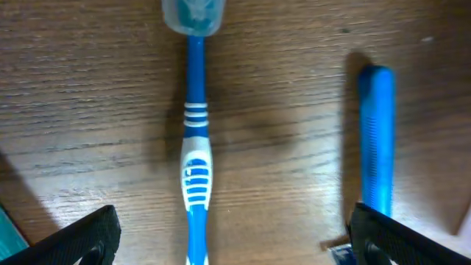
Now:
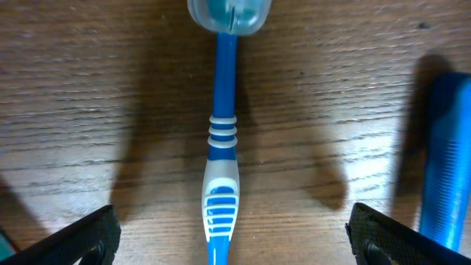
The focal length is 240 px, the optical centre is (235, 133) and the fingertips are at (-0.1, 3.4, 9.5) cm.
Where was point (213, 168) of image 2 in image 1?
[188, 144]
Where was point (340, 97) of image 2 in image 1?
[289, 86]
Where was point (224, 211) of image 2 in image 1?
[200, 181]
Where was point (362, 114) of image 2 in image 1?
[308, 100]
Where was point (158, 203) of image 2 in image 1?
[144, 181]
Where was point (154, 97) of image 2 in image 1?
[140, 88]
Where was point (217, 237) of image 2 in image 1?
[195, 206]
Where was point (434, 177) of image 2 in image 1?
[365, 149]
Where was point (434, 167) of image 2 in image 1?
[365, 141]
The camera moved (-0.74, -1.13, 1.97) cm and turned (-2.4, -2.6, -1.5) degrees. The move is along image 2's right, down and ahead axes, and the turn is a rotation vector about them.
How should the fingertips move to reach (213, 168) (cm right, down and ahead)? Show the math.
Same point in image 1: (188, 144)
Lens distortion: small
With the camera's turn undone = (188, 144) rotated by (2.4, 2.6, 1.5) degrees = (199, 133)
Parallax in y = 133 − 168 = -35 px
Pixels from centre = 133 − 133 = 0 px
Depth = (focal length × move down − pixels from centre × move ahead) ÷ parallax = (240 × (-1.13) − 0 × 1.97) ÷ (-35) = (-271.2 − 0) ÷ (-35) = -271.2 ÷ (-35) = 7.7 cm
Right of the camera = (x − centre x) × depth ÷ focal length = (213 − 235) × 7.7 ÷ 240 = -0.7 cm
Down from the camera = (y − centre y) × depth ÷ focal length = (168 − 133) × 7.7 ÷ 240 = 1.1 cm
From the fingertips = (right, down, depth) − fingertips = (-0.7, 1.1, 7.7) − (-0.1, 3.4, 9.5) = (-0.6, -2.3, -1.8) cm
Between the fingers? no
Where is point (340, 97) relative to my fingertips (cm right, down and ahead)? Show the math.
Same point in image 1: (289, 86)
Lens distortion: small
With the camera's turn undone = (289, 86) rotated by (2.4, 2.6, 1.5) degrees = (302, 76)
Parallax in x = 302 − 340 = -38 px
Pixels from centre = 302 − 235 = 67 px
Depth = (focal length × move right − pixels from centre × move ahead) ÷ parallax = (240 × (-0.74) − 67 × 1.97) ÷ (-38) = (-177.6 − 131.99) ÷ (-38) = -309.59 ÷ (-38) = 8.1 cm
Right of the camera = (x − centre x) × depth ÷ focal length = (340 − 235) × 8.1 ÷ 240 = 3.5 cm
Down from the camera = (y − centre y) × depth ÷ focal length = (97 − 133) × 8.1 ÷ 240 = -1.2 cm
From the fingertips = (right, down, depth) − fingertips = (3.5, -1.2, 8.1) − (-0.1, 3.4, 9.5) = (3.6, -4.6, -1.4) cm
Between the fingers? no
